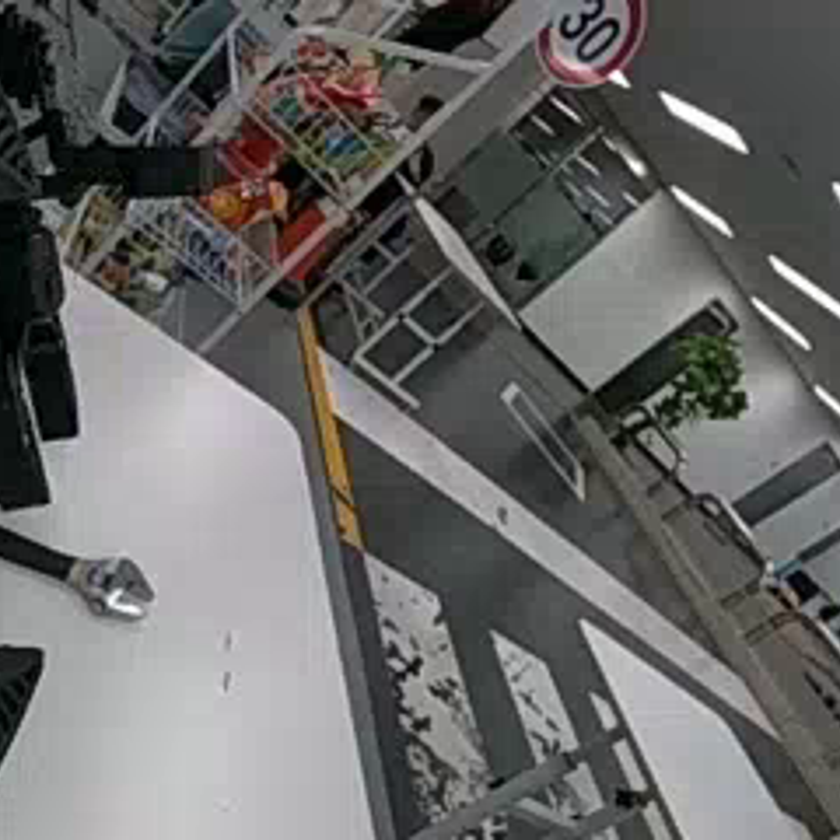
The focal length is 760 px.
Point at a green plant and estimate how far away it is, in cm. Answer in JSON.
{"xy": [705, 397], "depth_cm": 719.6}
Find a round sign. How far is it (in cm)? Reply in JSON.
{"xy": [593, 33], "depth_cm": 297.6}
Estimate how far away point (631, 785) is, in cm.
294.5
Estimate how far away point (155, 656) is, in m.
0.530
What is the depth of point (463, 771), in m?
2.115
